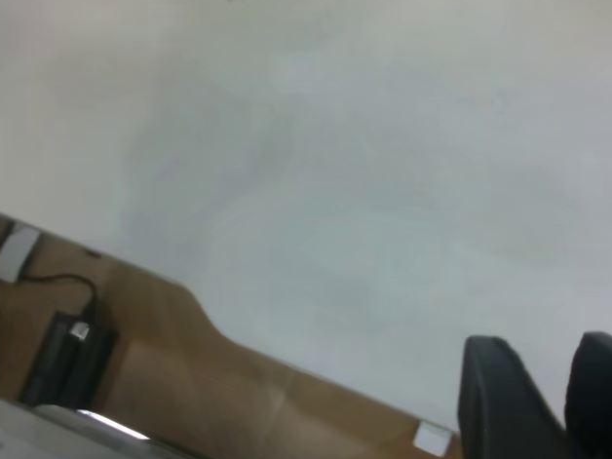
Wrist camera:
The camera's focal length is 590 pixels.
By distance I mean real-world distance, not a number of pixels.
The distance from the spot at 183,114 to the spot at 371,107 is 150 mm.
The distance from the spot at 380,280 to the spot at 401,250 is 27 mm.
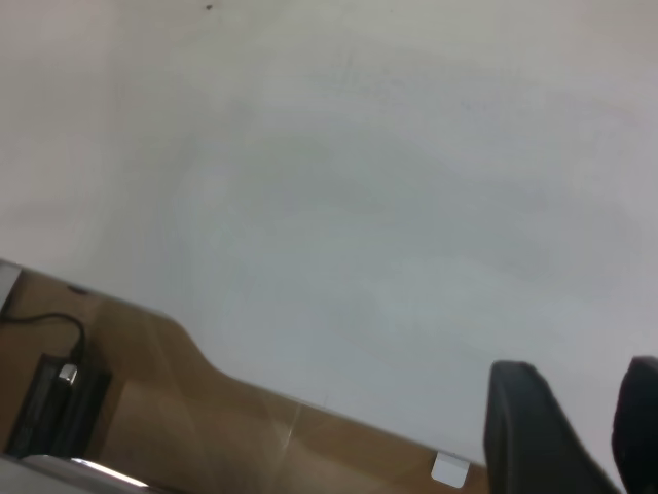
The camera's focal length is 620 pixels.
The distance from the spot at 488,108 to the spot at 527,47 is 61 mm.
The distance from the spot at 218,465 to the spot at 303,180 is 936 mm.
